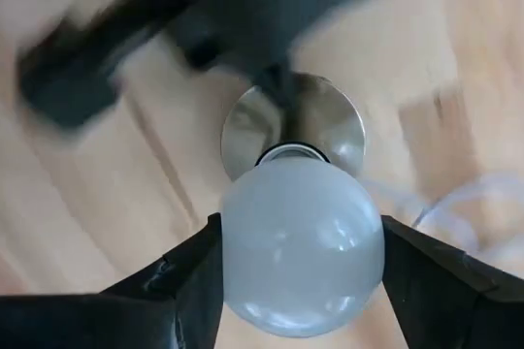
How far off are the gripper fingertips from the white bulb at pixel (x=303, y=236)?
21 millimeters

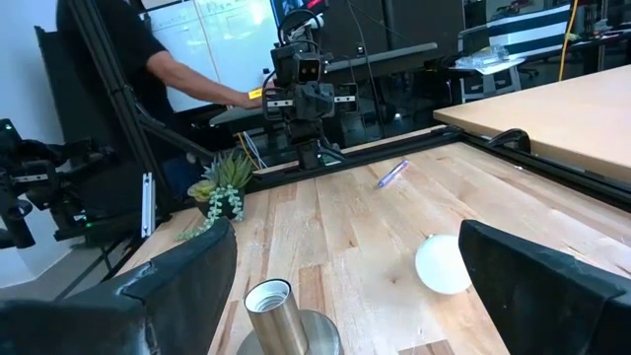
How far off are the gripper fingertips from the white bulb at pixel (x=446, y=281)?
269 millimeters

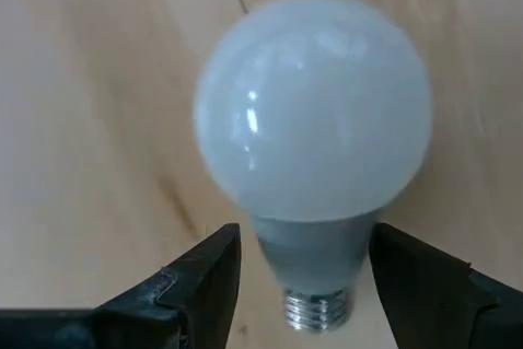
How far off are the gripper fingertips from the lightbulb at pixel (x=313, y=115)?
44 millimeters

